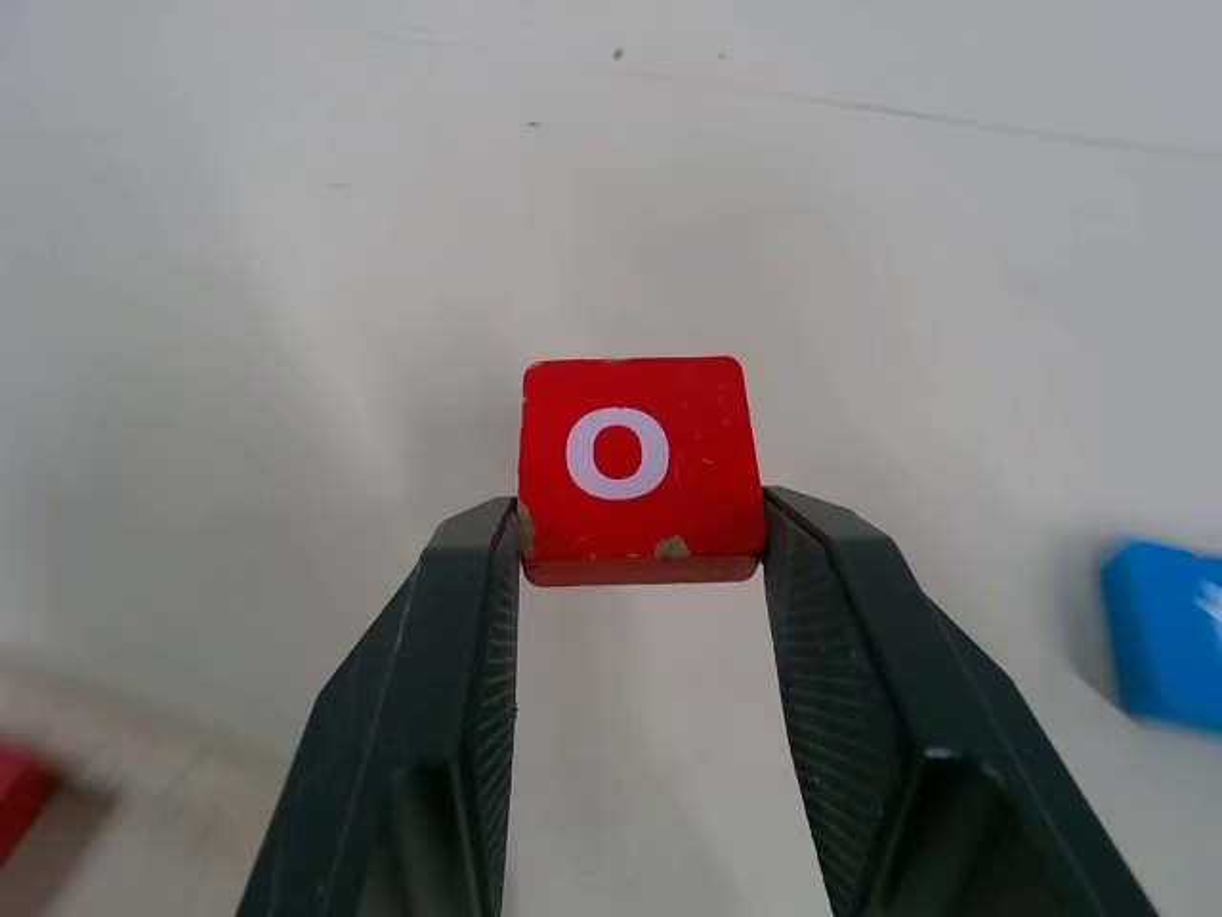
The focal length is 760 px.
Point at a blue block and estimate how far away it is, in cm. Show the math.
Location: (1169, 631)
Edges: (1159, 543), (1159, 723)
Span in the image = 723 - 543 = 180 px
True span ≈ 3.1 cm
Depth = focal length · true span / span in the image = 760 · 3.1 / 180 = 13.1 cm
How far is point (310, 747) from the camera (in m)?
0.061
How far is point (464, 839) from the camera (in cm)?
6.2
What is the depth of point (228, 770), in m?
0.115
